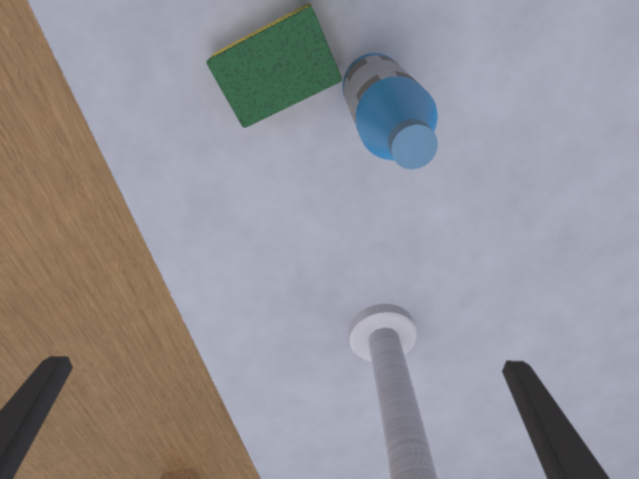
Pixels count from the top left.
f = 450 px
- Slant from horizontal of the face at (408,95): 64 deg
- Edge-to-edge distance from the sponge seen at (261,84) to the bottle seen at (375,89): 0.7 centimetres
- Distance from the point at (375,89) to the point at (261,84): 12.1 centimetres
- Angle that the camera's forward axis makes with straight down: 32 deg
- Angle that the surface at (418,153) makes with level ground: 0 deg
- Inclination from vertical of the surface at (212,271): 90 deg
